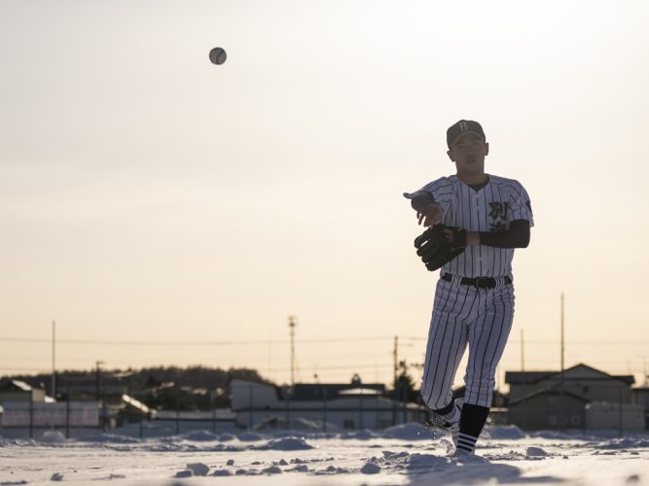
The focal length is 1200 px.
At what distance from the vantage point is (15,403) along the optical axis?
57330mm

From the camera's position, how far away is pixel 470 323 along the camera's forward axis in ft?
24.2

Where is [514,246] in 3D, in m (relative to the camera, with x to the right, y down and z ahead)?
(1.13, 0.02, 7.17)

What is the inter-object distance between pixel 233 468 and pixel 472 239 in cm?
194

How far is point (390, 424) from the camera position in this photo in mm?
52819

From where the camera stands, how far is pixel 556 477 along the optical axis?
4698mm

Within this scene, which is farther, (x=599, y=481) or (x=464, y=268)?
(x=464, y=268)

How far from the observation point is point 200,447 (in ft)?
47.6

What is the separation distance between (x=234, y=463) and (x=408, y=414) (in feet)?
178

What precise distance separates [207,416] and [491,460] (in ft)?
179

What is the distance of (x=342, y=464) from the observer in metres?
6.68

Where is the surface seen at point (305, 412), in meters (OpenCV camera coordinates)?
(-1.02, 8.87, 62.77)

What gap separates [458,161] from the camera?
745 centimetres

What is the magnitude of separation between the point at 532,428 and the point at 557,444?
40.7 metres

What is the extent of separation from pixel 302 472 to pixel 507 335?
209cm

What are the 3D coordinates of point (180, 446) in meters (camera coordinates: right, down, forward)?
(-1.80, 2.55, 15.00)

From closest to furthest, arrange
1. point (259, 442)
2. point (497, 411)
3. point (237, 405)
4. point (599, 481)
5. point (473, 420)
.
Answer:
point (599, 481) → point (473, 420) → point (259, 442) → point (497, 411) → point (237, 405)

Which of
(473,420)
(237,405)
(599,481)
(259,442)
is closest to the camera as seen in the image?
(599,481)

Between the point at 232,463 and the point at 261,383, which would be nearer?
the point at 232,463

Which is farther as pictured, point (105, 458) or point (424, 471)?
point (105, 458)

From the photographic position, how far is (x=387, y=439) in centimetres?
1879

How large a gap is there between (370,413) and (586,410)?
1082cm

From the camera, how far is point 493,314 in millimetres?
7317
